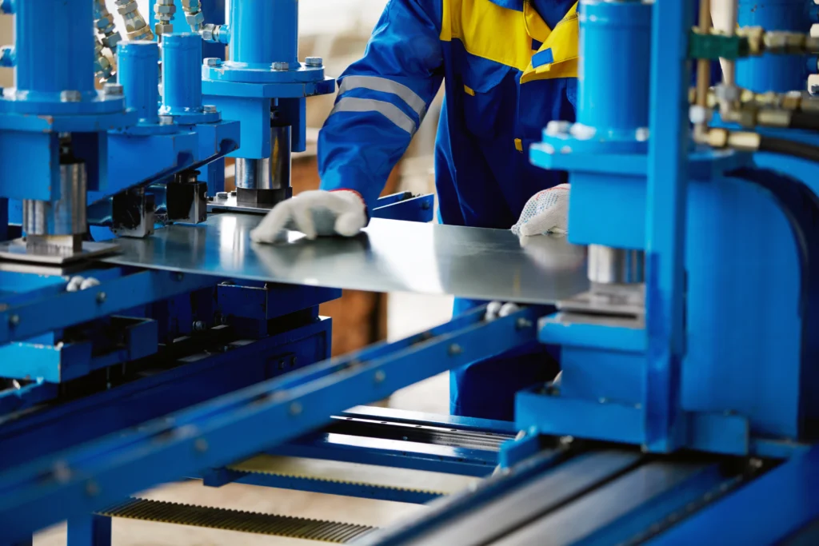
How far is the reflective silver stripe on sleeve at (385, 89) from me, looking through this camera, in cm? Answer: That's 313.4 cm.
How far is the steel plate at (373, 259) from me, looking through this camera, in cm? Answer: That's 256.7 cm.
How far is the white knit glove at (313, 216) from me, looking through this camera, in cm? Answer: That's 268.9 cm.
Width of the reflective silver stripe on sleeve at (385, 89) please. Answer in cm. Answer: It's about 2.1 cm across.
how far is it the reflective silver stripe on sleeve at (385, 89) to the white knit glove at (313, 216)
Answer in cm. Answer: About 50.5 cm apart.
